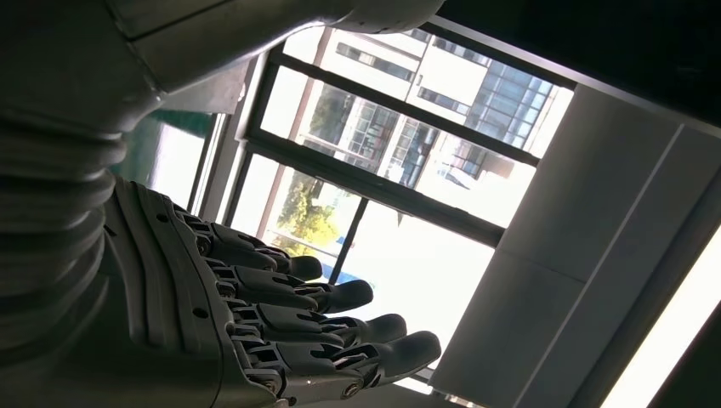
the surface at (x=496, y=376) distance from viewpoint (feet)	9.4
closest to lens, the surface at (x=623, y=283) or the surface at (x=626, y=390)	surface at (x=626, y=390)
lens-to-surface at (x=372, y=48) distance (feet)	9.5
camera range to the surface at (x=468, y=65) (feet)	9.2
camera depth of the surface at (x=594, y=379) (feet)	8.9
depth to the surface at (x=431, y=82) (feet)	9.4
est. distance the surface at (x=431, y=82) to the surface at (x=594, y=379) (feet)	8.4
